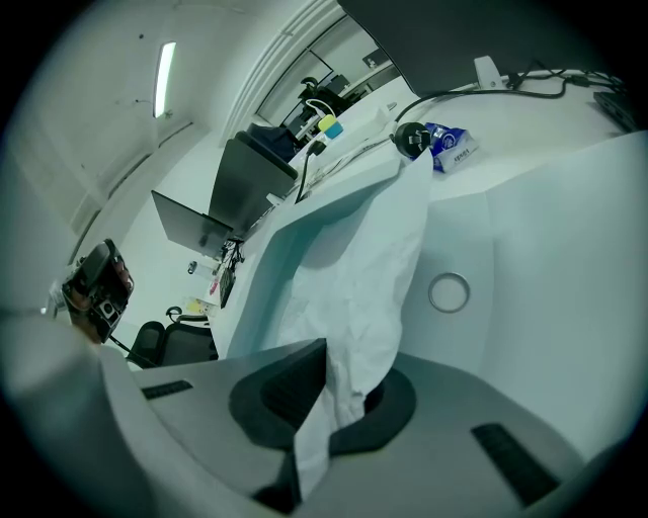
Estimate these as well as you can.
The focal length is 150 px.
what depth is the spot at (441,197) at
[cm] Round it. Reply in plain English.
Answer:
About 12 cm.
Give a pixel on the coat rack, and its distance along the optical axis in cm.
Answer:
I can't see the coat rack here.
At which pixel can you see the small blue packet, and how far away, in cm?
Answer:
(448,146), 11 cm
